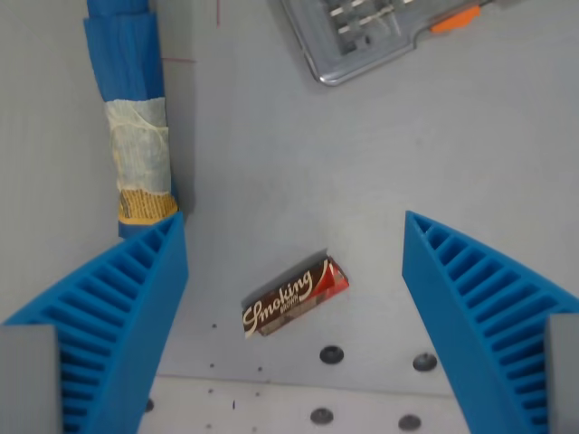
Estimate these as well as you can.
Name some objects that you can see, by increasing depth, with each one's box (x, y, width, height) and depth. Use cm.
- clear plastic case: [282, 0, 198, 86]; 29.7 cm
- brown rolling paper pack: [242, 255, 107, 83]; 36.1 cm

